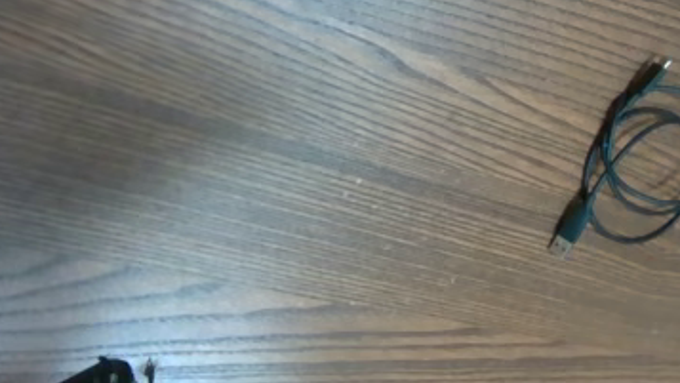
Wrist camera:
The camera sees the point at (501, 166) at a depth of 39.3cm.
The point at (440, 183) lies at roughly 38.7cm from the camera.
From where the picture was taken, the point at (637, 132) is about 40.9cm away.
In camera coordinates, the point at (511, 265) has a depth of 41.7cm.
